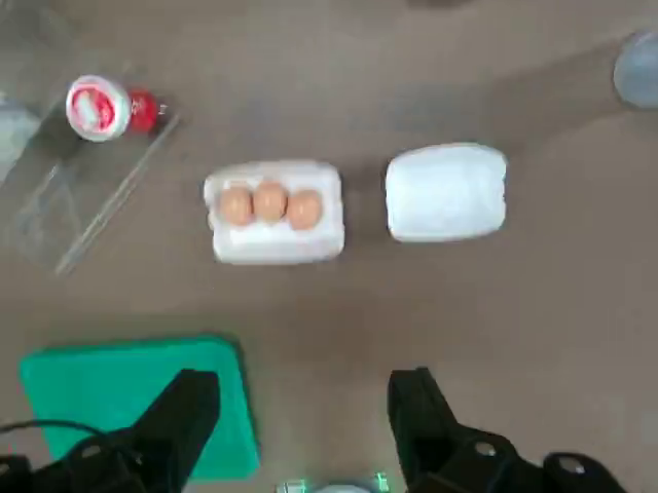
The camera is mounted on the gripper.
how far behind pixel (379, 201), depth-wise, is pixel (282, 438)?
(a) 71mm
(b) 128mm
(b)
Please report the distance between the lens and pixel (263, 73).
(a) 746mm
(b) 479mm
(b)
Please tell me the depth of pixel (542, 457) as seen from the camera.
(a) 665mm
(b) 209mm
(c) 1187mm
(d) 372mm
(a)
